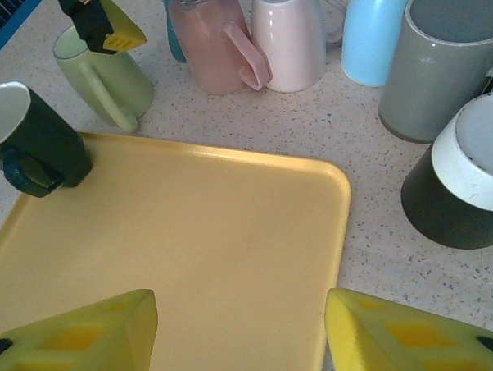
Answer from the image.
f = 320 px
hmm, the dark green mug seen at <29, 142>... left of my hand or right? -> left
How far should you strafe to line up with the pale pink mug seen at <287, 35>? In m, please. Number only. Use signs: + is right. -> +0.048
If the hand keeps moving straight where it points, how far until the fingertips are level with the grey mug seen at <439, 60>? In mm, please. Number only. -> 174
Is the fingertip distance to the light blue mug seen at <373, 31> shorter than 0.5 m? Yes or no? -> Yes
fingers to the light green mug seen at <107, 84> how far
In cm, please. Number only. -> 33.5
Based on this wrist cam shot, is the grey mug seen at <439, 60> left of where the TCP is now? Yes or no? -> No
